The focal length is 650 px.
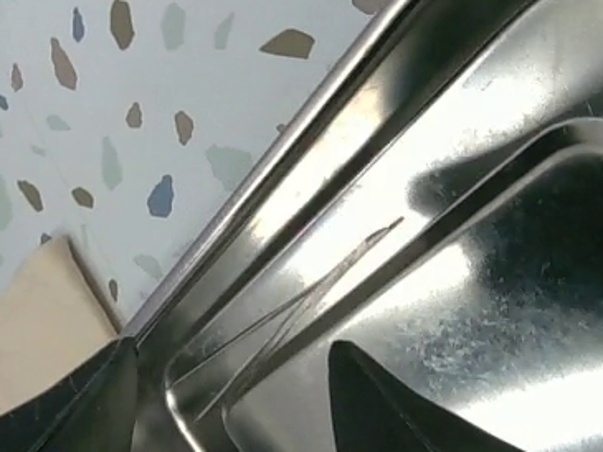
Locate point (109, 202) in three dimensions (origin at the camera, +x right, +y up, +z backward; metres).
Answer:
(-0.075, 0.009, -0.250)

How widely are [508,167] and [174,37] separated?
11.1 cm

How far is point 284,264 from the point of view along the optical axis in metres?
0.204

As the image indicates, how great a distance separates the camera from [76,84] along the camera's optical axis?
24.2 centimetres

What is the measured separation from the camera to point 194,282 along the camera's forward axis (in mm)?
169

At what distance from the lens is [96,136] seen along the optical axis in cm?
24.3

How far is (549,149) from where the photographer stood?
5.94 inches

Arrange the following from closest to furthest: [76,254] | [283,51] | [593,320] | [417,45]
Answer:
[417,45] < [593,320] < [283,51] < [76,254]

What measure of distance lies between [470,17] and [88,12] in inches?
5.66

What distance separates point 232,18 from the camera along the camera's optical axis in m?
0.192

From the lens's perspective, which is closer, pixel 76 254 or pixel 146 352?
pixel 146 352

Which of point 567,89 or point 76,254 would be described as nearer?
point 567,89

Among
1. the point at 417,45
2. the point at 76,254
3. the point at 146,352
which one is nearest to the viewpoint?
the point at 417,45

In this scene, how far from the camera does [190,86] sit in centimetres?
20.9

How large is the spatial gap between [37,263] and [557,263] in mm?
216

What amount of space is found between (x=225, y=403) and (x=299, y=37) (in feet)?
0.444

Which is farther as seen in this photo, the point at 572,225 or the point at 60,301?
the point at 60,301

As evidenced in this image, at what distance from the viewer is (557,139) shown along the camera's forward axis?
0.490 feet

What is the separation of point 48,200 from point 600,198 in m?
0.215

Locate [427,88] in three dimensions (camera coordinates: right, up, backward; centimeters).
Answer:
(2.9, 3.2, -15.9)

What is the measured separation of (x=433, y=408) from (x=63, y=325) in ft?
0.730

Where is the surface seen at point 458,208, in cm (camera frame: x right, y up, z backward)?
(3.9, 0.4, -16.7)

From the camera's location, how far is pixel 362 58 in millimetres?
125
